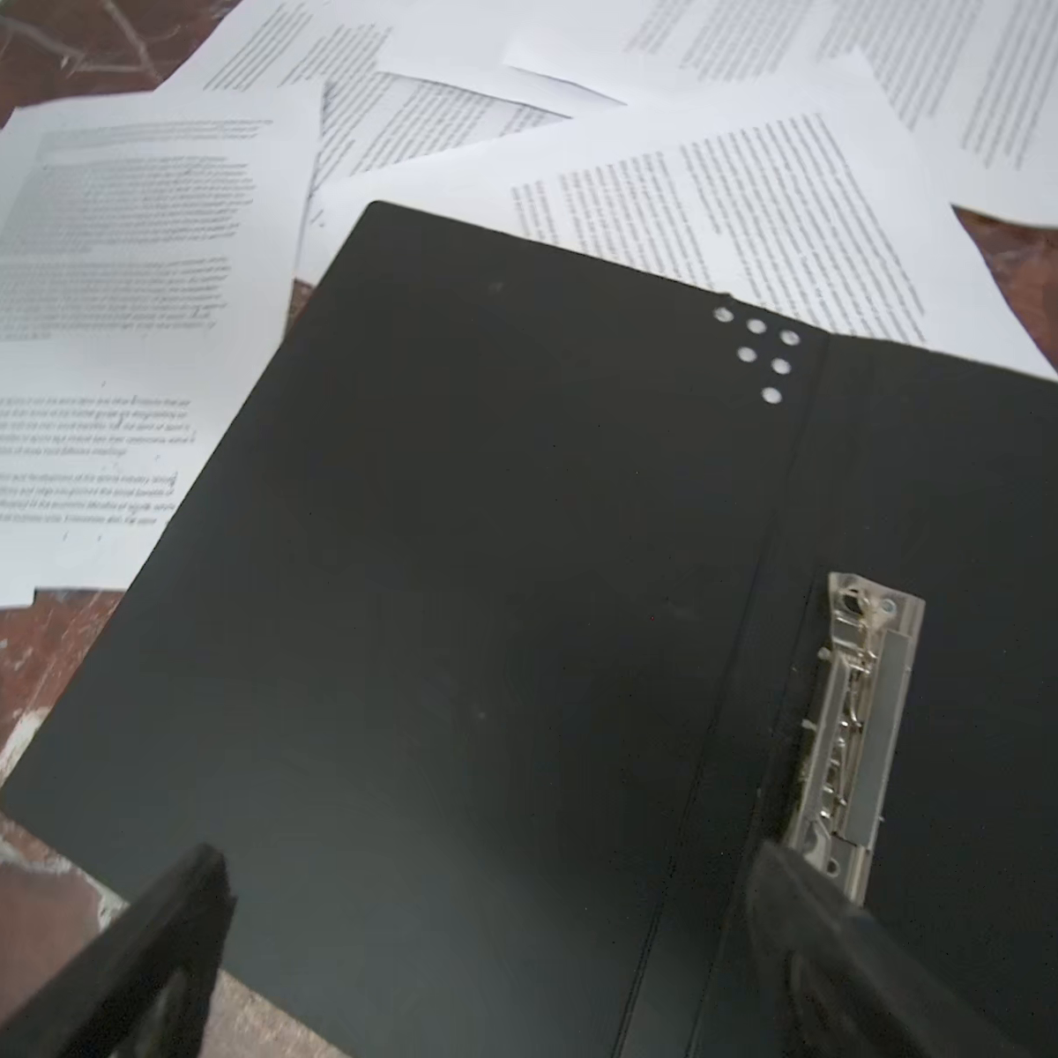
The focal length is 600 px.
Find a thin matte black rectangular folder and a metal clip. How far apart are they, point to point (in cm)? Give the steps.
Thin matte black rectangular folder: pixel (450, 670), depth ~ 22.8 cm
Metal clip: pixel (873, 614), depth ~ 21.7 cm
Offset in the image plane ~ 15.6 cm
Depth offset = 22.8 - 21.7 = 1.1 cm
Total distance = sqrt(offset in the image plane**2 + depth offset**2) = sqrt(15.6**2 + 1.1**2) = 15.6 cm
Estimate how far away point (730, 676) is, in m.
0.218
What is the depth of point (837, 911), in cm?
7.6
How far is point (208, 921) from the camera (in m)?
0.087
